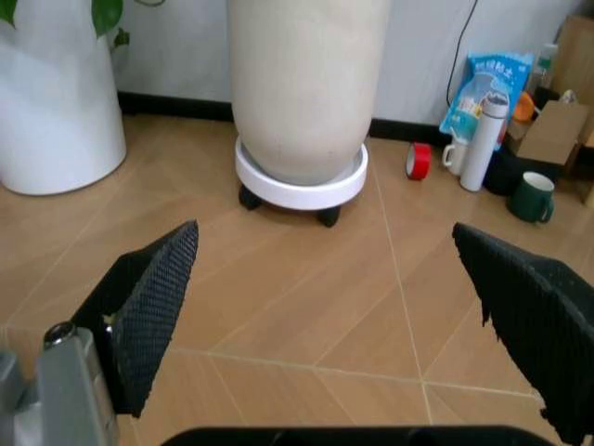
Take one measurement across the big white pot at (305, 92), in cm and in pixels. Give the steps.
Physical size ≈ 35.1 cm
Edges: (232, 92), (375, 92)
Size in pixels = 375 - 232 = 143 px
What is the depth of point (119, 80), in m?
1.21
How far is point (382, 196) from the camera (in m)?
0.95
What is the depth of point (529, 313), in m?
0.09
